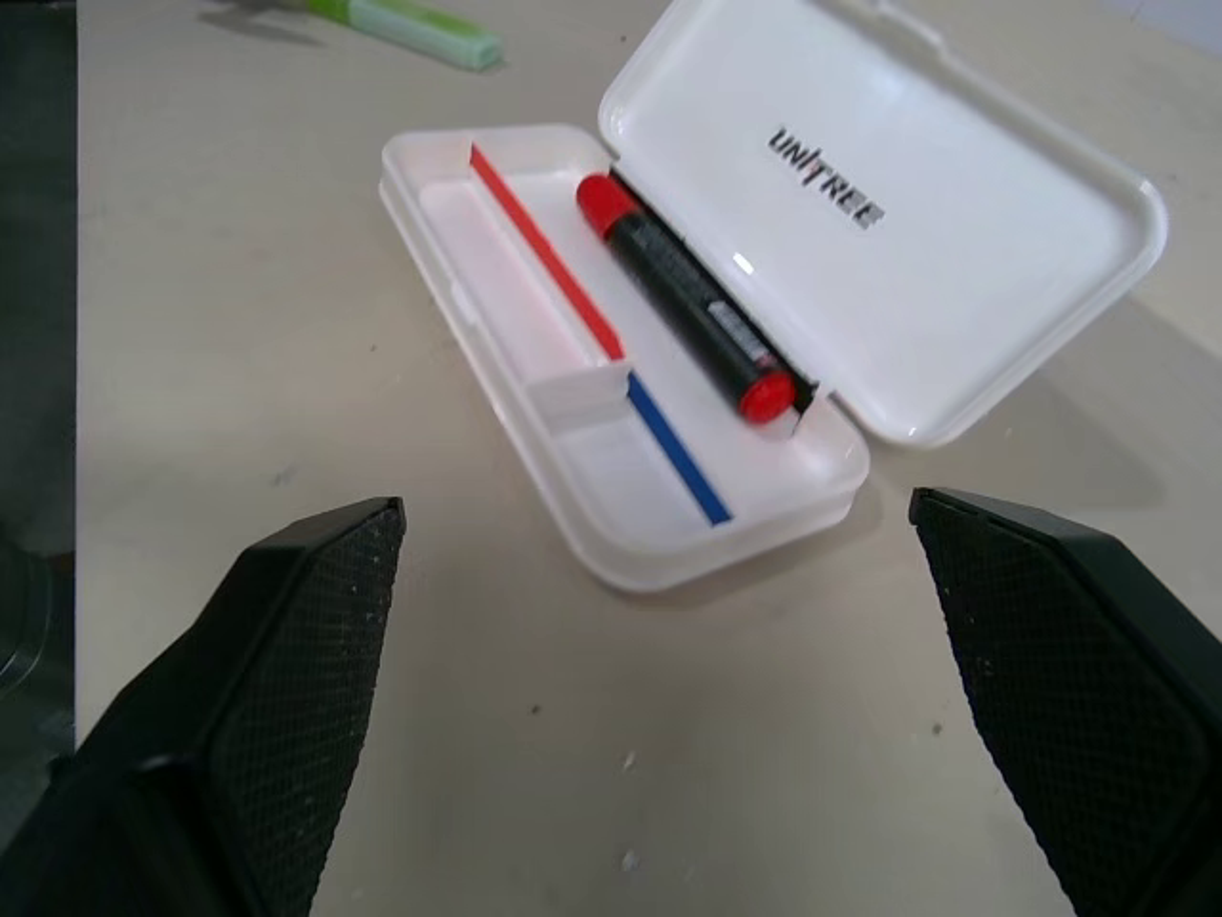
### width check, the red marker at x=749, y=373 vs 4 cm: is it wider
no

